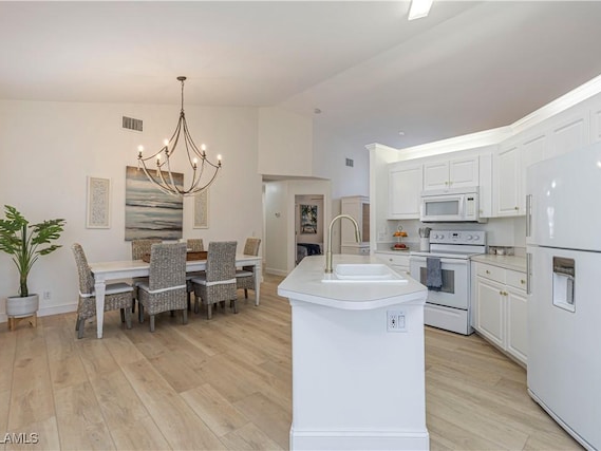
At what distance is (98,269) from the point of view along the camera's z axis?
3275 millimetres

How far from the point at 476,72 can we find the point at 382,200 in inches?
76.8

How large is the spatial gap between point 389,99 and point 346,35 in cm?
209

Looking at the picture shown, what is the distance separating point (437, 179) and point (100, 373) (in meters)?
4.10

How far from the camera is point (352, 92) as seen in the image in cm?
488

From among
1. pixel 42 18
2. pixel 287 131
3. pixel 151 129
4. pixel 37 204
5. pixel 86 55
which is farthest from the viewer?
pixel 287 131

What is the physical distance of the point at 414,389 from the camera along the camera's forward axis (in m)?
1.58

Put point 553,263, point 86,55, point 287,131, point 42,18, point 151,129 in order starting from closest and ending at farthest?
point 553,263 < point 42,18 < point 86,55 < point 151,129 < point 287,131

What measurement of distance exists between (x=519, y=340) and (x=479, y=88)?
11.1 ft

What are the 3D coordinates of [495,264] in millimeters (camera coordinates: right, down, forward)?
(1806, 361, 2836)

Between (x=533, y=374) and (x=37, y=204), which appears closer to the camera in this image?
(x=533, y=374)

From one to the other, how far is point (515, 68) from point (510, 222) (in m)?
1.85

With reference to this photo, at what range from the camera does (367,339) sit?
161 cm

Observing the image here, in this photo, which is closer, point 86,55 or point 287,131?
point 86,55

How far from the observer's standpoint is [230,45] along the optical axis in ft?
10.2

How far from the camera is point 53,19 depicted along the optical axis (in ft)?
8.01

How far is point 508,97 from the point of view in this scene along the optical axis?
4.43m

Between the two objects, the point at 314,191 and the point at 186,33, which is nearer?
the point at 186,33

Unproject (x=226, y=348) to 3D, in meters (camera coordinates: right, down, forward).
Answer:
(-0.72, 1.20, 3.03)

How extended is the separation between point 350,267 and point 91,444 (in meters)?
1.79

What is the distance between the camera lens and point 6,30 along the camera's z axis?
2511 mm

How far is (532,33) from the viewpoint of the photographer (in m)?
3.01

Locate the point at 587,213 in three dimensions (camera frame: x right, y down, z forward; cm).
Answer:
(148, -6, 158)
